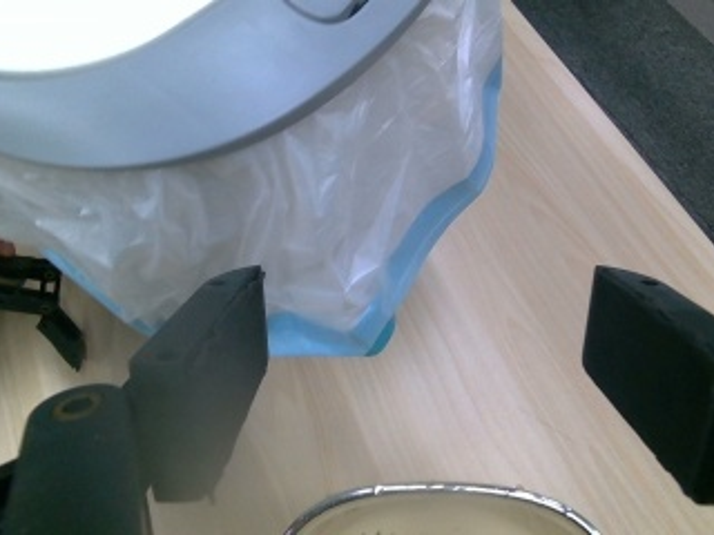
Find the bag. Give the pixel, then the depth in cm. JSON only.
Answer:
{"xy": [302, 224], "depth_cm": 14.6}

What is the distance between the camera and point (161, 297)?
189mm

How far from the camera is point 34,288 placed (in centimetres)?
32.1

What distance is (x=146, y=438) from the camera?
6.9 centimetres

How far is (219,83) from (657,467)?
0.346 m

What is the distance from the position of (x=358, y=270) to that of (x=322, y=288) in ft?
0.048

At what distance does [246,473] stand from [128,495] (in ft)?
0.946

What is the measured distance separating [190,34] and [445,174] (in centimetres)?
10.3

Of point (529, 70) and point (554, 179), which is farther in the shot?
point (529, 70)

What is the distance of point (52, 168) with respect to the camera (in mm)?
121

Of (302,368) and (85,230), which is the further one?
(302,368)

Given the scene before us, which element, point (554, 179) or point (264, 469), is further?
point (554, 179)

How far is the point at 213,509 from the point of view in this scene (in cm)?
30.6

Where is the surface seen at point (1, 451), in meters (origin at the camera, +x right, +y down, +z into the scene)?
(-0.230, 0.119, 0.325)

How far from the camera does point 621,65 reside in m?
1.276

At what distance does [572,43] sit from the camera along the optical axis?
1310mm

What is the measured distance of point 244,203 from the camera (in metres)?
0.138

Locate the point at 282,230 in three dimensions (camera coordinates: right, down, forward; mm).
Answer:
(-23, -11, 150)
